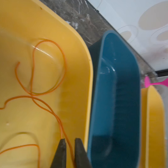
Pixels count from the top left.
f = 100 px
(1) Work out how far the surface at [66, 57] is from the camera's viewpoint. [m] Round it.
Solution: 0.17
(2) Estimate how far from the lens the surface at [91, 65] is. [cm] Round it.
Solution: 15
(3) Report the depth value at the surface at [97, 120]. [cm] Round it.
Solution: 25
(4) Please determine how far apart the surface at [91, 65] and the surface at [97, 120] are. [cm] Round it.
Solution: 14
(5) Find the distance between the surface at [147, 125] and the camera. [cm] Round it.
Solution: 28
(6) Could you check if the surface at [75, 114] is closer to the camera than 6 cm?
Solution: nope
